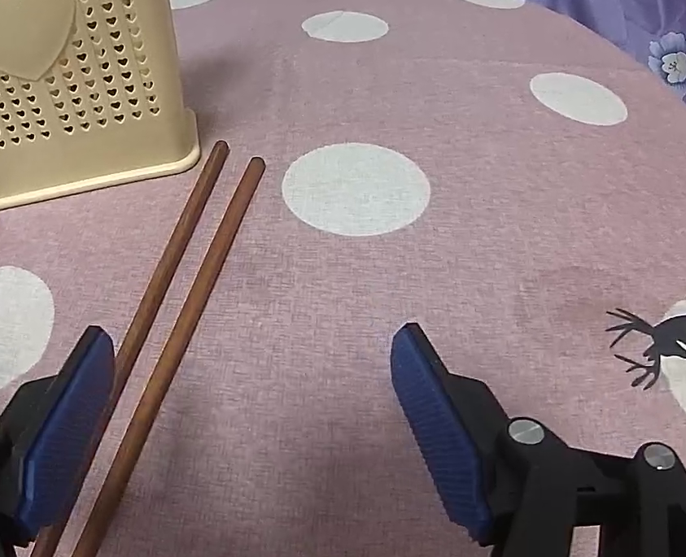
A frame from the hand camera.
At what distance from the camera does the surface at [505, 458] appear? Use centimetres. Estimated at 7.9 cm.
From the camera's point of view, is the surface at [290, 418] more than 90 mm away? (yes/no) Yes
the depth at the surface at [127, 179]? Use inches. 9.3 in, roughly.
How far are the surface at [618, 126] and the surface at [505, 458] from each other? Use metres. Best guess: 0.278 m.
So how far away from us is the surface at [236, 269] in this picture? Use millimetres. Somewhere near 203 mm.
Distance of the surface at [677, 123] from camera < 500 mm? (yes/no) Yes
